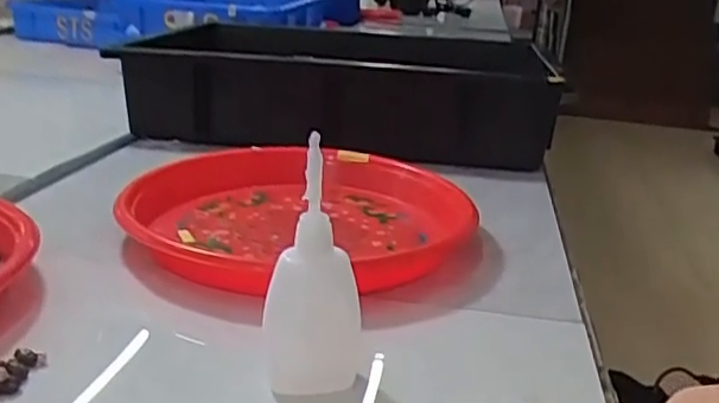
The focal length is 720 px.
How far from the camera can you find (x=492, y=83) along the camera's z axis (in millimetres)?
668

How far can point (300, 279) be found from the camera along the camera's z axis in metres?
0.312

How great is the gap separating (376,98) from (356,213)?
20.4 cm

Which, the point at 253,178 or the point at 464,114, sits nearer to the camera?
the point at 253,178

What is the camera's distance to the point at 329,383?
325 mm

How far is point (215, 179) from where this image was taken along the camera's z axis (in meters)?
0.571

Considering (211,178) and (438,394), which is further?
(211,178)

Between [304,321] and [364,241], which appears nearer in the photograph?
[304,321]

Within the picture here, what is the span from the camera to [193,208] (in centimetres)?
53.0

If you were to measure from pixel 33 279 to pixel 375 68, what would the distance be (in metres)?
0.361

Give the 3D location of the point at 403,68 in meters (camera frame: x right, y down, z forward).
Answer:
(0.041, -0.122, 0.658)

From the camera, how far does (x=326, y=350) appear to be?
32.3 cm

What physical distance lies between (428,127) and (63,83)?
18.77 inches

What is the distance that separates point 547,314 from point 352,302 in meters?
0.146

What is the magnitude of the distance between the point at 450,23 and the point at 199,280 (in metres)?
2.035

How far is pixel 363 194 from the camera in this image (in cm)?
58.8

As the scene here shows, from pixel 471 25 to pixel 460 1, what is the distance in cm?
16.2

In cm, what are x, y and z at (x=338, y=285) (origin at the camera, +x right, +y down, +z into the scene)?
(-0.9, 3.7, 31.9)

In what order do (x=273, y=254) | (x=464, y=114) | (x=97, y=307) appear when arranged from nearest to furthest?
(x=97, y=307) < (x=273, y=254) < (x=464, y=114)

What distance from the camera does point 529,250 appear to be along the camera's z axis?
50.3cm

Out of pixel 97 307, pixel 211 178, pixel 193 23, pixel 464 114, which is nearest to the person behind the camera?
pixel 97 307

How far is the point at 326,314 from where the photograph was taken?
0.319 m

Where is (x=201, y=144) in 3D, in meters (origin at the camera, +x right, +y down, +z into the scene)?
(-0.152, -0.055, 0.691)
